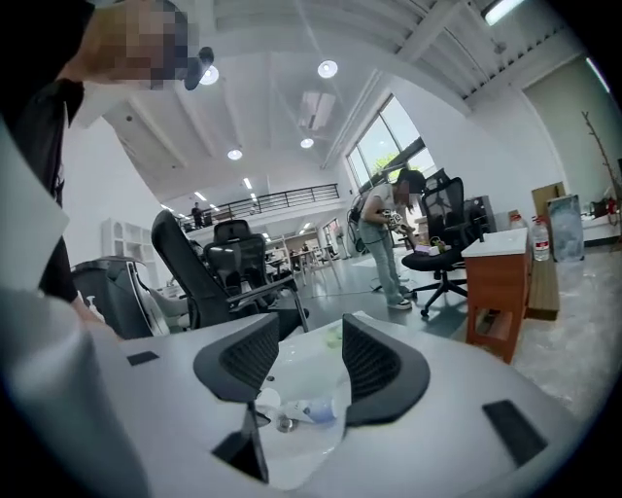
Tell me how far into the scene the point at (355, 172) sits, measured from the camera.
5.48 metres
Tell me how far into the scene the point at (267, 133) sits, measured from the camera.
4.78 metres
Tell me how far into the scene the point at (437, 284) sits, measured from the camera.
1.05 metres
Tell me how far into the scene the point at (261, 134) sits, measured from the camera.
4.75 metres
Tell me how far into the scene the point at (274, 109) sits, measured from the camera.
3.64 metres
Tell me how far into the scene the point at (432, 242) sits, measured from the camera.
1.06 metres
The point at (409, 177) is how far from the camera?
1.05 metres
